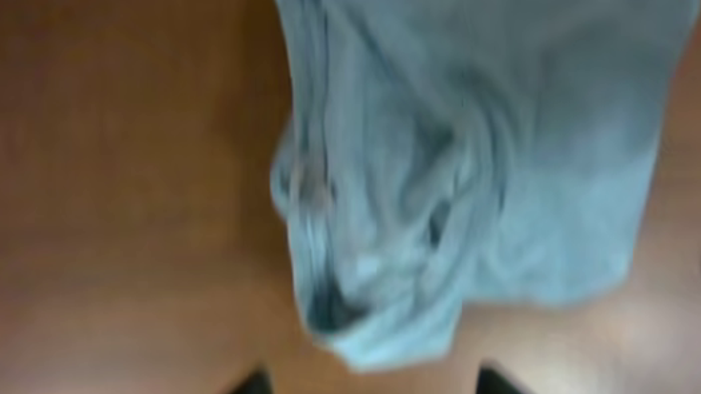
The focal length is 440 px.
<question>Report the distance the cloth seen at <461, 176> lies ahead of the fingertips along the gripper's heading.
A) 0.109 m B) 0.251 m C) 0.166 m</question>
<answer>A) 0.109 m</answer>
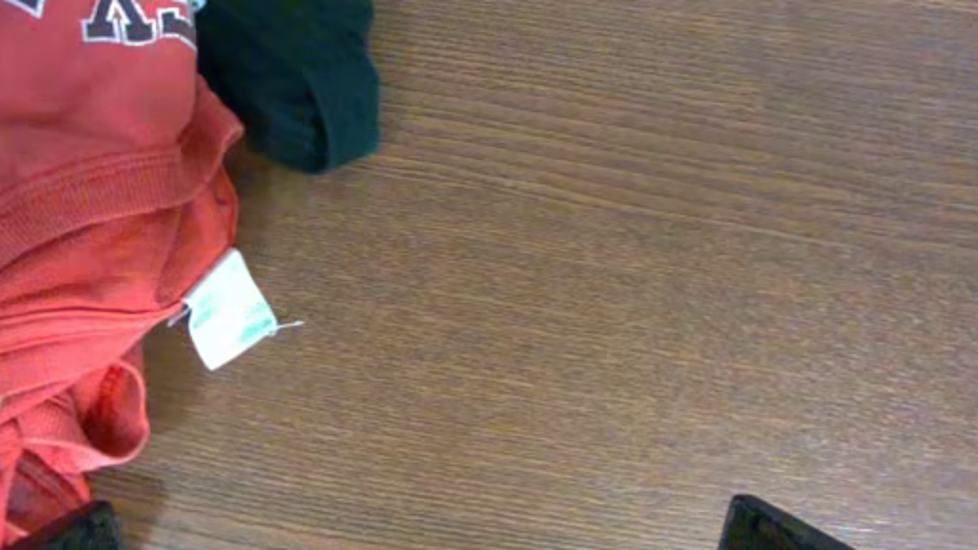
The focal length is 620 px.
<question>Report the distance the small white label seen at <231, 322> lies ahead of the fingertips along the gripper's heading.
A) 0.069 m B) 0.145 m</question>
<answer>B) 0.145 m</answer>
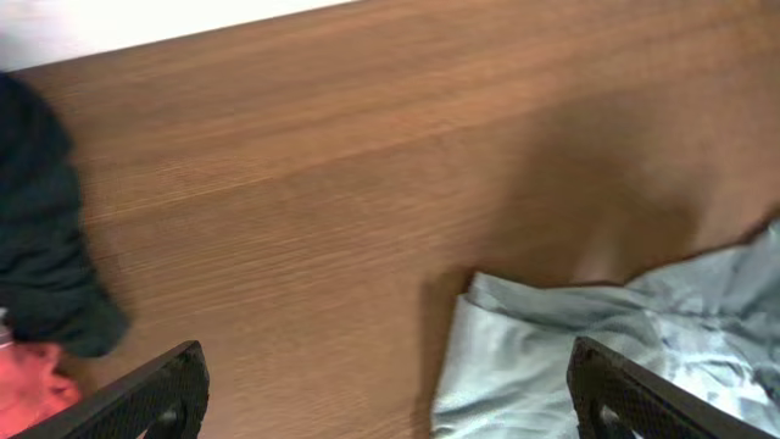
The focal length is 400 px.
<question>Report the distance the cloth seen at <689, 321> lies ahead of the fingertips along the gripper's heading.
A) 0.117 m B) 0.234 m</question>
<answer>B) 0.234 m</answer>
